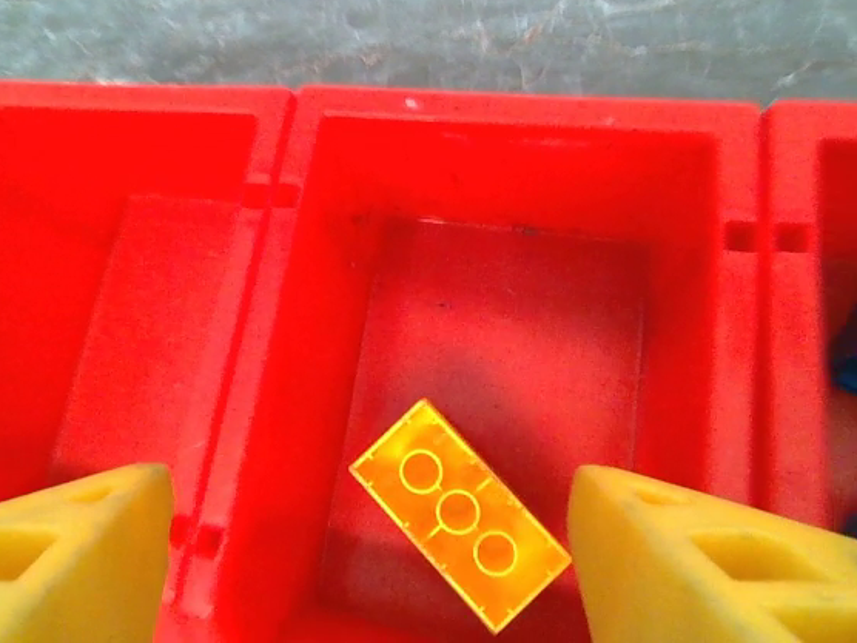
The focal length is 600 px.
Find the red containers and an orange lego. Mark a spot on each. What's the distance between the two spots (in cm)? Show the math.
Red containers: at (284, 100), depth ≈ 17.4 cm
Orange lego: at (460, 512), depth ≈ 18.2 cm
Gap across the image ≈ 13.3 cm
Depth gap = 18.2 - 17.4 = 0.8 cm
Total distance = sqrt(gap across the image^2 + depth gap^2) = sqrt(13.3^2 + 0.8^2) = 13.3 cm
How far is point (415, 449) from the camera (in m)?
0.19
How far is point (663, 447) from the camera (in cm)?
16.1
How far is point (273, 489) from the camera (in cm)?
16.4
